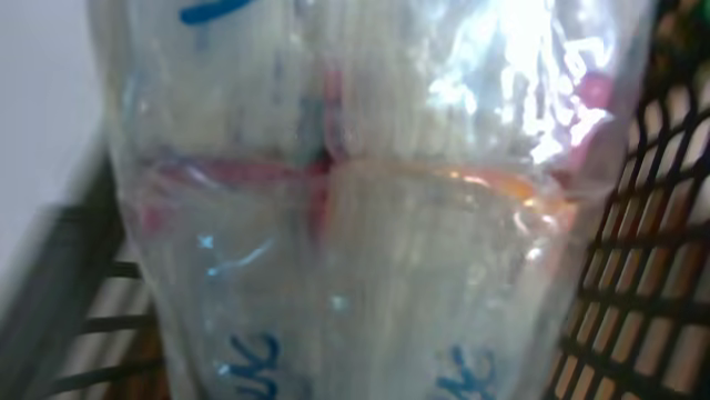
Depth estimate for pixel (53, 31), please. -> approximately 27.8 centimeters
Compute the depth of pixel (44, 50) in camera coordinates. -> approximately 27.8 centimeters
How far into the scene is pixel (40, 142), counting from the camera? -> approximately 29.6 centimeters
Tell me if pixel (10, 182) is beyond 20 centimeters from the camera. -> yes
